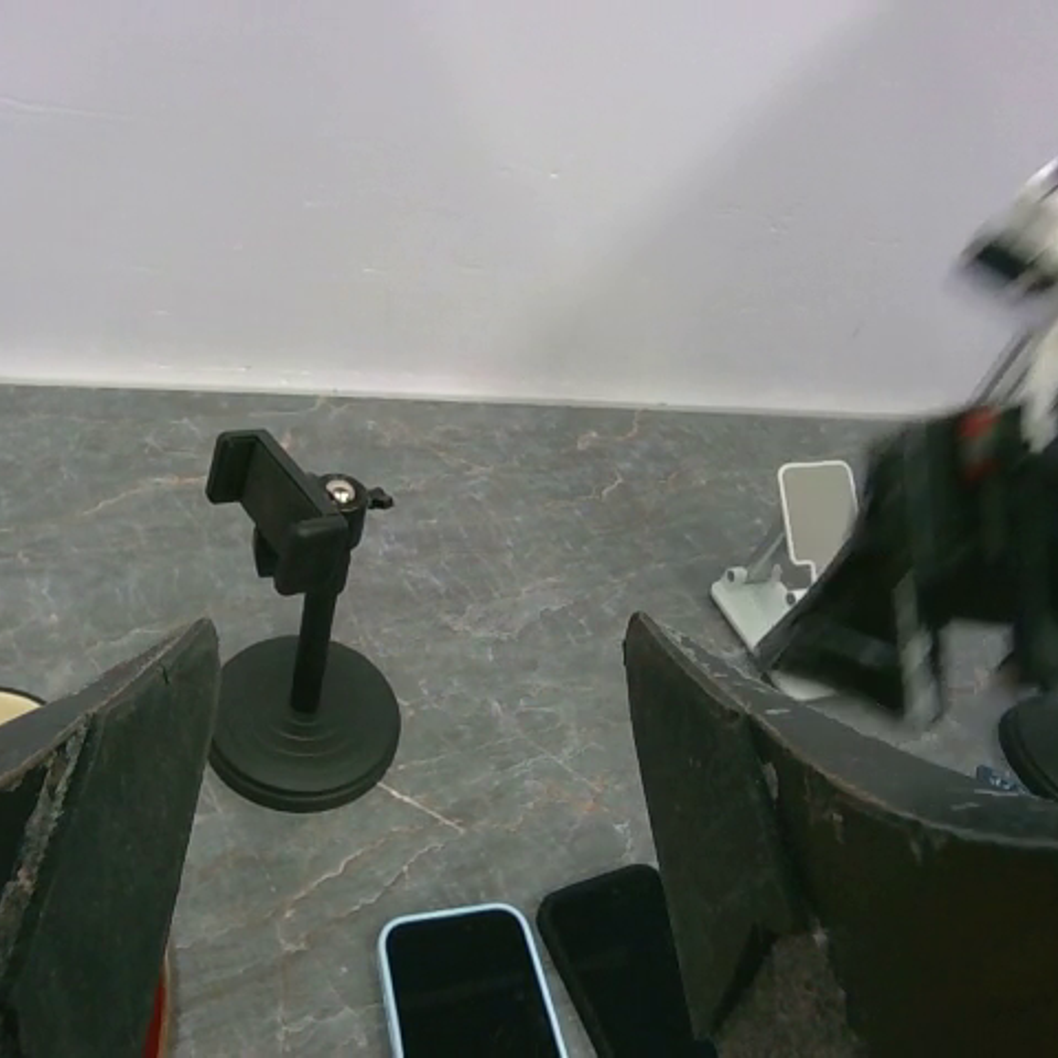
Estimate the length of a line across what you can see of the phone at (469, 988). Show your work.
Actual size ≈ 7.6 cm
Edges: (384, 1000), (543, 978)
Size in pixels = sqrt((543 - 384)^2 + (1000 - 978)^2) = 161 px
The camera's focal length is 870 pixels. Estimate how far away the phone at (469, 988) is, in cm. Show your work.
Depth = focal length * actual size / size in pixels = 870 * 7.6 / 161 = 41.1 cm
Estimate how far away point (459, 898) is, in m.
0.437
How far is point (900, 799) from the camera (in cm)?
7.4
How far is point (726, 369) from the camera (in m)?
0.867
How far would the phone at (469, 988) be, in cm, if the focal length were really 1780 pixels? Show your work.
Depth = focal length * actual size / size in pixels = 1780 * 7.6 / 161 = 84.0 cm
